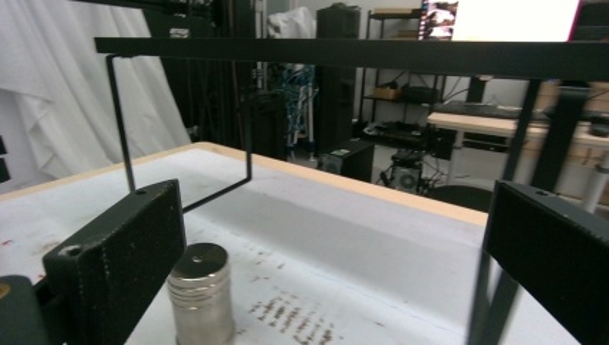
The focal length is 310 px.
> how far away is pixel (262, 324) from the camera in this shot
About 254mm
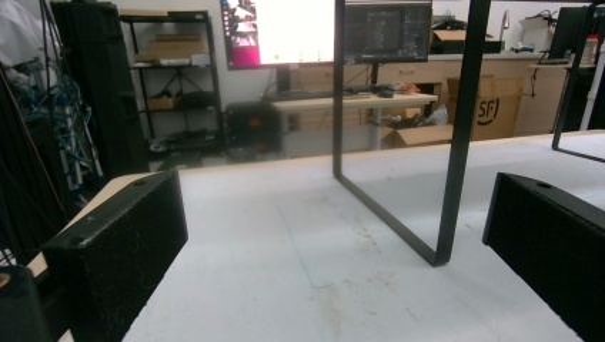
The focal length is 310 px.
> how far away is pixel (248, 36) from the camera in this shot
About 1522mm
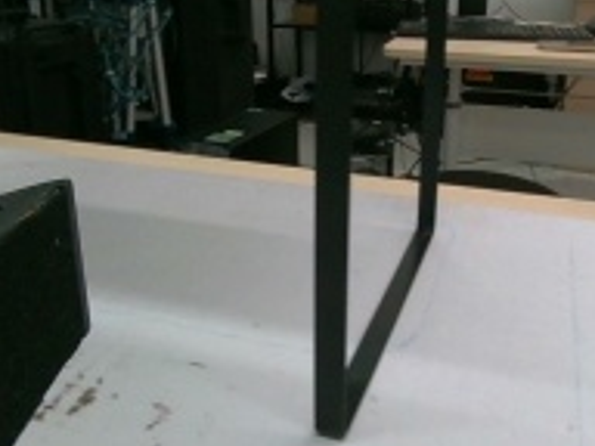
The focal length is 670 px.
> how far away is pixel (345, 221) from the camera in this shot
About 217mm
